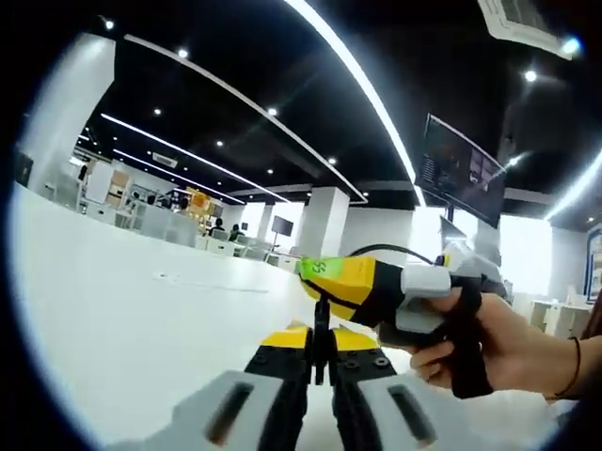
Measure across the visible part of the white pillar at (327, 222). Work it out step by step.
Physical size ≈ 99.9 cm
Endpoints: (303, 218), (343, 226)
Apparent size = √((343 − 303)² + (226 − 218)²) = 41 px
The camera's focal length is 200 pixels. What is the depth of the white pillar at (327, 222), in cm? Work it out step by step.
Distance = focal length × physical size ÷ apparent size = 200 × 99.9 ÷ 41 = 487.3 cm
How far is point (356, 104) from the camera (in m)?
2.264
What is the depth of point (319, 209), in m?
4.640
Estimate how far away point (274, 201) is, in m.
6.177
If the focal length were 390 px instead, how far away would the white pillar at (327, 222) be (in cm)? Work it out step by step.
Distance = focal length × physical size ÷ apparent size = 390 × 99.9 ÷ 41 = 950.3 cm
